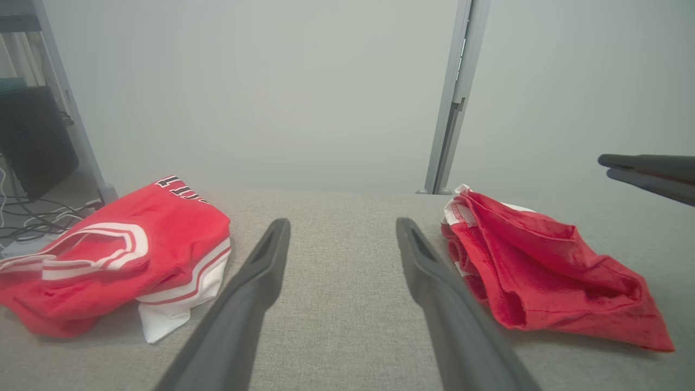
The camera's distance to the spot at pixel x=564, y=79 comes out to 67.9 cm.
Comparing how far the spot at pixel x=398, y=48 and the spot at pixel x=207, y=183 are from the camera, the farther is the spot at pixel x=207, y=183.
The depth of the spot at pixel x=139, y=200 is 29.0 cm.
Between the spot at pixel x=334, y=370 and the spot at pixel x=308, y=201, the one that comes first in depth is the spot at pixel x=334, y=370.
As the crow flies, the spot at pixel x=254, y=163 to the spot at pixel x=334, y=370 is 65.6 cm.
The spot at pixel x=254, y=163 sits 76.2 cm from the camera.
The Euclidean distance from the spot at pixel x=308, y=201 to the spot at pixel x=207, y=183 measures 49.3 cm.
